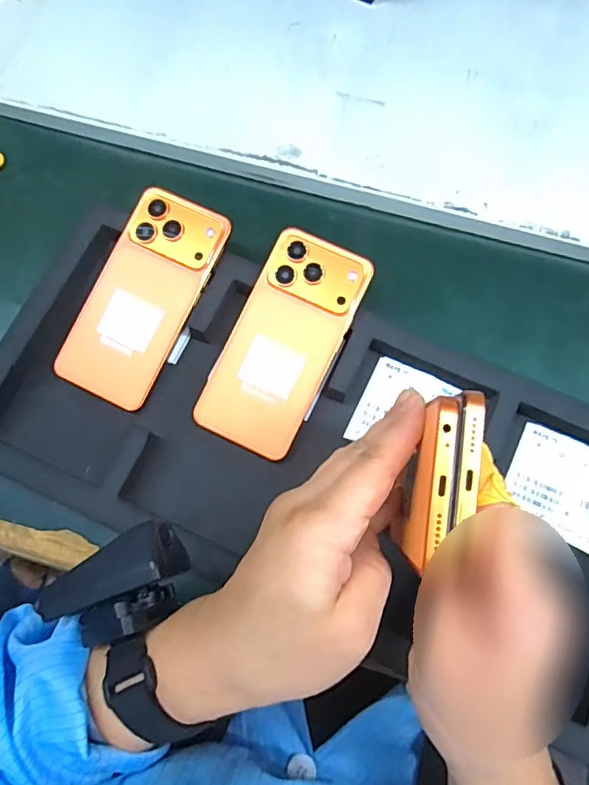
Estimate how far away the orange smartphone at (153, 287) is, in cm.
39.9
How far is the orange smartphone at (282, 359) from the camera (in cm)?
39.0
